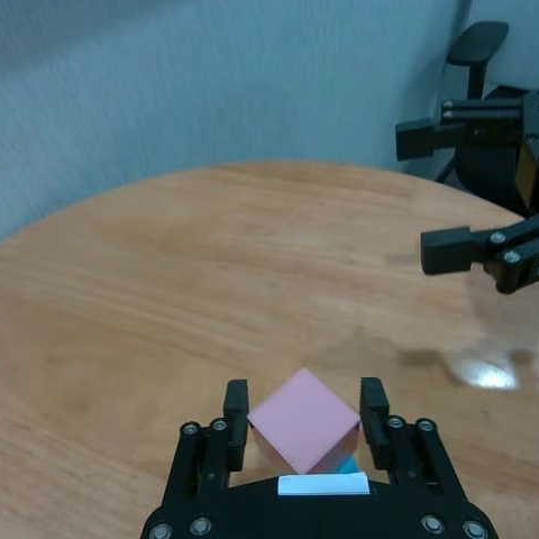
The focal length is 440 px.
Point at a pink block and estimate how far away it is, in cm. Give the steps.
Position in the image: (302, 420)
Opposite edges: (272, 395), (341, 463)
Size in pixels = √((341 - 272)² + (463 - 395)²) = 97 px
Physical size ≈ 3.6 cm
Depth = focal length · physical size / size in pixels = 440 · 3.6 / 97 = 16.3 cm
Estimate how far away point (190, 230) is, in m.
0.376
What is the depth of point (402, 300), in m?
0.304
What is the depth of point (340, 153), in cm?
87.0
